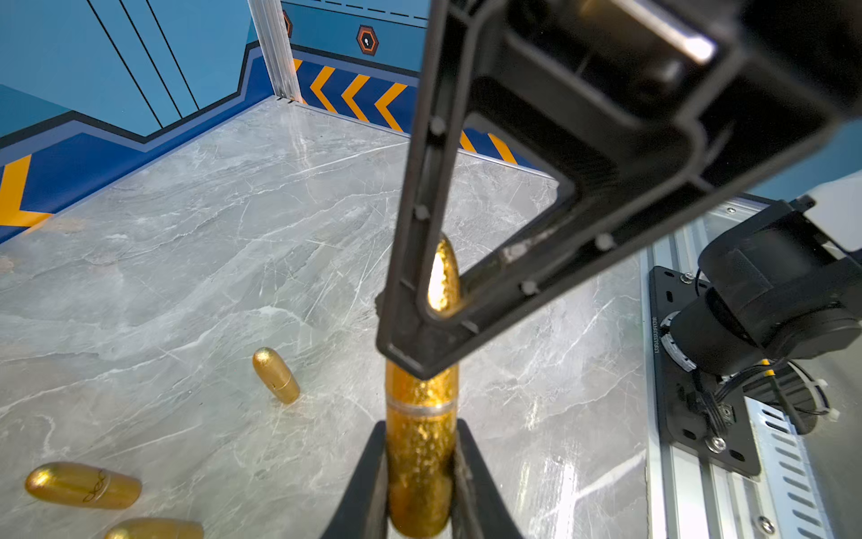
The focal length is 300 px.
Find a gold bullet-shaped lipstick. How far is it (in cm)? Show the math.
Location: (70, 483)
Endpoints: (79, 506), (86, 465)
Apparent size = sqrt((86 - 79)^2 + (506 - 465)^2) = 42 px
Actual size ≈ 2.4 cm
Depth = focal length * actual size / apparent size = 300 * 2.4 / 42 = 17.1 cm
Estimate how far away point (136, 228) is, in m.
0.382
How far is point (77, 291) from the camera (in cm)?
32.1
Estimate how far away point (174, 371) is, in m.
0.275
